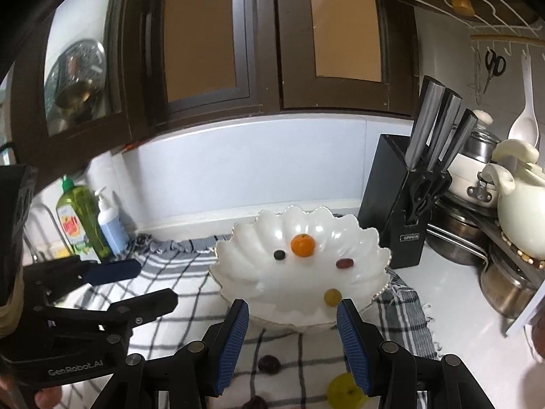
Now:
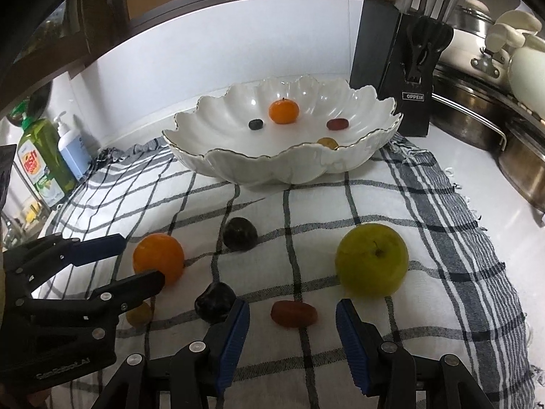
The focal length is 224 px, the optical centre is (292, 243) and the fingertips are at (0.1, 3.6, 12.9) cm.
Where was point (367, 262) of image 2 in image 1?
[343, 397]
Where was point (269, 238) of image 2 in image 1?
[287, 366]
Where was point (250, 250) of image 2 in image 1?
[276, 375]
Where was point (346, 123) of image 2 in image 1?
[352, 263]
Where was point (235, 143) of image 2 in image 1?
[262, 273]
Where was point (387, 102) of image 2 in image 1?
[385, 253]
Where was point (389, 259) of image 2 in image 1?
[356, 396]
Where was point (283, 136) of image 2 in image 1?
[300, 270]
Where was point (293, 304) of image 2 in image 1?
out of view
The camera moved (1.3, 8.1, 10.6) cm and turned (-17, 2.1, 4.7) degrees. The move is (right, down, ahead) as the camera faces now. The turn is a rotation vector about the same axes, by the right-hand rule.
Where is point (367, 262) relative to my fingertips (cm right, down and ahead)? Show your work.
Match in image 1: (343, 397)
Lens distortion: too large to triangulate
Estimated depth ≈ 12.1 cm
Right of the camera ≈ 4.2 cm
Down from the camera ≈ 1.0 cm
Offset = (right, down, depth) - fingertips = (4.2, 1.0, 12.1) - (0.1, 3.6, 12.9) = (4.1, -2.6, -0.8) cm
Is that point where the fingertips would close? no
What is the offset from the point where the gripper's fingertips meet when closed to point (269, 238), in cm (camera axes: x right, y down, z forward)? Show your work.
Match in image 1: (287, 366)
Lens distortion: too large to triangulate
Estimated depth ≈ 18.4 cm
Right of the camera = (x - centre x) · depth / focal length = (269 - 292) · 18.4 / 224 = -1.9 cm
Down from the camera = (y - centre y) · depth / focal length = (238 - 243) · 18.4 / 224 = -0.4 cm
Offset = (right, down, depth) - fingertips = (-1.9, -0.4, 18.4) - (0.1, 3.6, 12.9) = (-2.0, -4.0, 5.5) cm
Is that point where the fingertips would close? no
